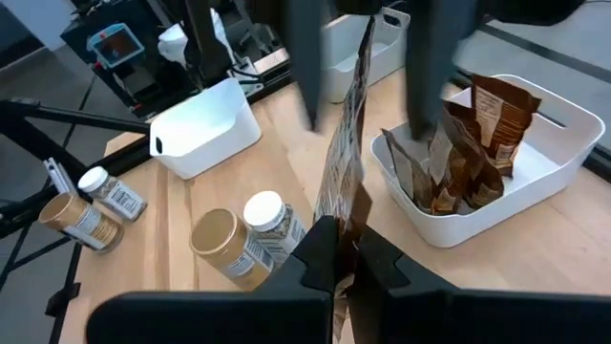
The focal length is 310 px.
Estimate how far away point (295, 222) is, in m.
0.356
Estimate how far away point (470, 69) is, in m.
1.778
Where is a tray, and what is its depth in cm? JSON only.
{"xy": [558, 141], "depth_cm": 34.2}
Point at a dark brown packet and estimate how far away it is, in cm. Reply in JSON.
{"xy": [503, 103], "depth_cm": 30.7}
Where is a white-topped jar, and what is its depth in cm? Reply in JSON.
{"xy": [270, 216], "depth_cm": 32.0}
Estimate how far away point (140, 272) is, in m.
0.480
